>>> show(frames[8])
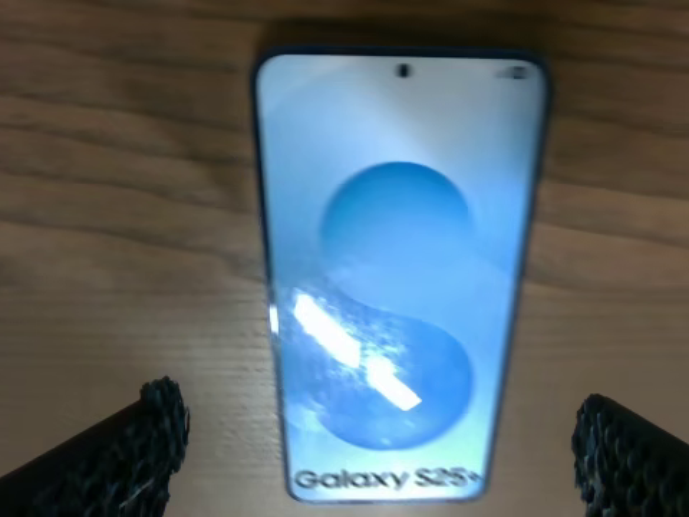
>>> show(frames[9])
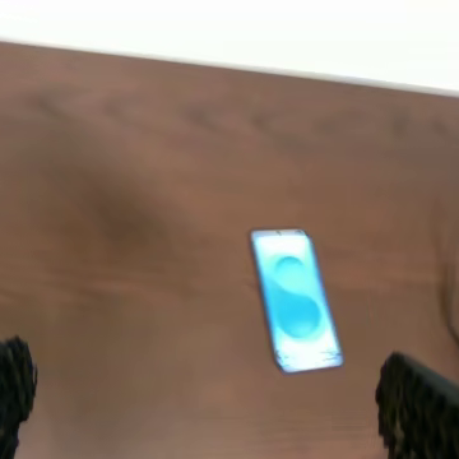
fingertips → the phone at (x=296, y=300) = 0.39 metres
